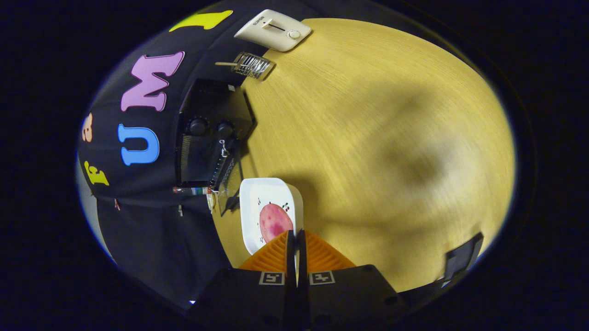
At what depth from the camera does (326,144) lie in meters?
0.215

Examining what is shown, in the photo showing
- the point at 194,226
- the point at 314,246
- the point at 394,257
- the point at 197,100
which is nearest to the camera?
the point at 314,246

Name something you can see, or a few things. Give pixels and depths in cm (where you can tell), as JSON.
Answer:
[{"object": "wooden handle", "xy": [226, 64]}, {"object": "black toaster oven", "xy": [209, 138], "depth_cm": 30.3}, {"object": "cream-coloured toaster", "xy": [274, 30]}, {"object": "white plate", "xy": [271, 189]}]

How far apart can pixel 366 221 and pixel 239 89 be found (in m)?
0.514

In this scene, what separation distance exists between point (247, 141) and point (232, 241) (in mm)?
521

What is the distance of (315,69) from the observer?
21.4 cm

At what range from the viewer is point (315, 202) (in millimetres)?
234

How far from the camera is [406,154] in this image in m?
0.138

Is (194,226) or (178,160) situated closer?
(178,160)

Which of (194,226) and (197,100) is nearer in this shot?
(197,100)

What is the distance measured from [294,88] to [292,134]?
0.114 m

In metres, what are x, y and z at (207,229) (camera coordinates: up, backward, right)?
(-0.466, -0.850, -0.642)

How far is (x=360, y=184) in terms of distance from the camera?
18.3cm

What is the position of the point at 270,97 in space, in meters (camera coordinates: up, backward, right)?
(0.197, -0.308, -0.065)

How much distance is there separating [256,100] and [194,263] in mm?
1120

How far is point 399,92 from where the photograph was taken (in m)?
0.129

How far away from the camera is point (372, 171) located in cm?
17.0

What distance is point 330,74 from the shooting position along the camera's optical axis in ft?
0.639
